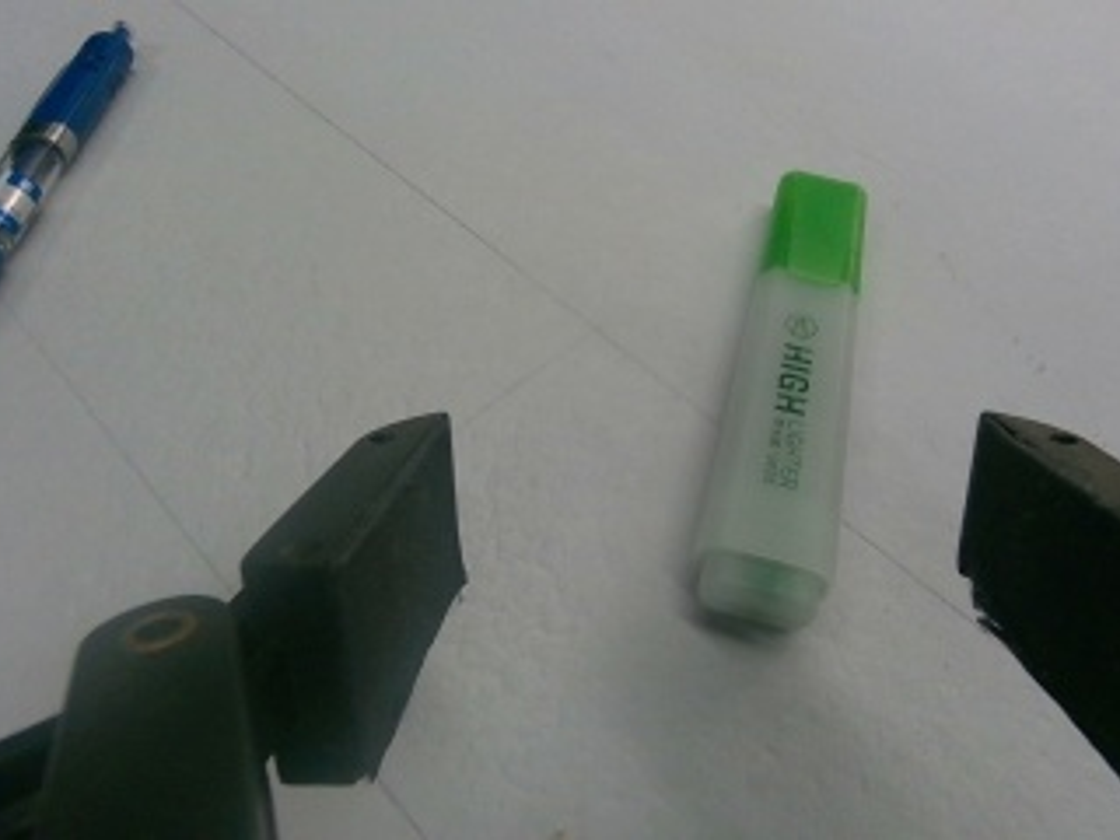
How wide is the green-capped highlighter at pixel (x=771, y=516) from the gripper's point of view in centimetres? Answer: 2.4 cm
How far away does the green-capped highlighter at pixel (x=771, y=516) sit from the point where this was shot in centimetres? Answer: 13.8 cm
